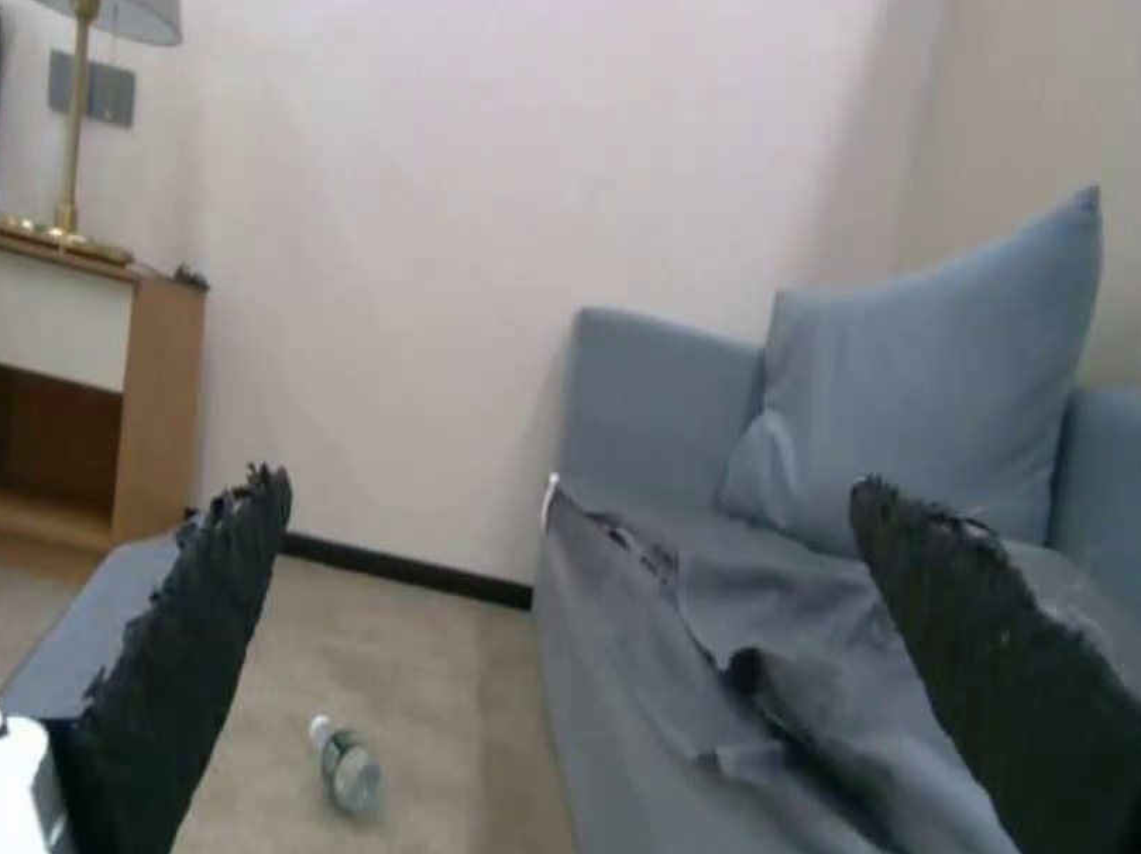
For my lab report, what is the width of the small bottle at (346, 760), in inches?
3.0 inches.

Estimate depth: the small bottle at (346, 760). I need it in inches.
33.0 inches.

